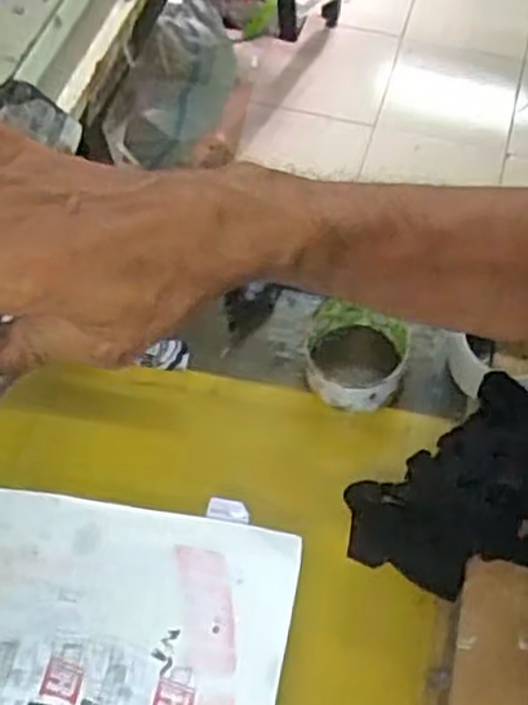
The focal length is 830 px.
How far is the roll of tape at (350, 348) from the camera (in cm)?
64.9
